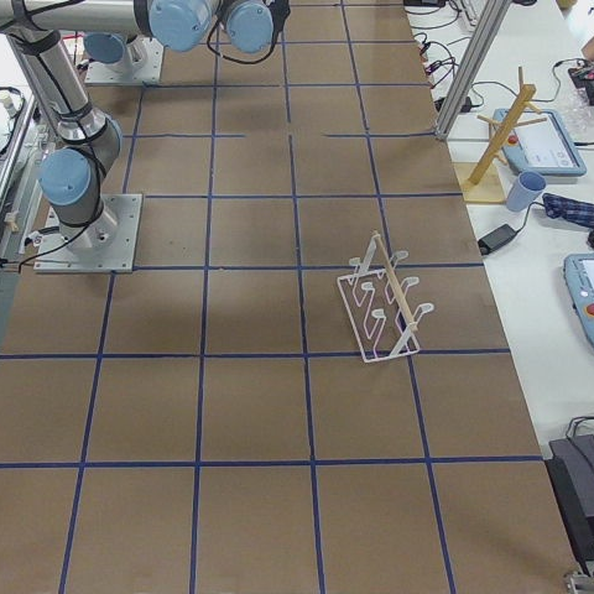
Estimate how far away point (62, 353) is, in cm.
106.5
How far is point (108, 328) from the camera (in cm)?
109.8
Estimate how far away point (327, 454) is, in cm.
95.1
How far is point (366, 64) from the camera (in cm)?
159.0
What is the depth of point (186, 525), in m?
0.891
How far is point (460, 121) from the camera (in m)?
1.556
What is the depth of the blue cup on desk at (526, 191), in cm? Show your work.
True size ≈ 12.2 cm
Endpoints: (515, 210), (536, 172)
Apparent size = √((536 - 515)² + (210 - 172)²) = 43 px
Focal length ≈ 460 px
Depth = focal length × true size / apparent size = 460 × 12.2 / 43 = 130.5 cm
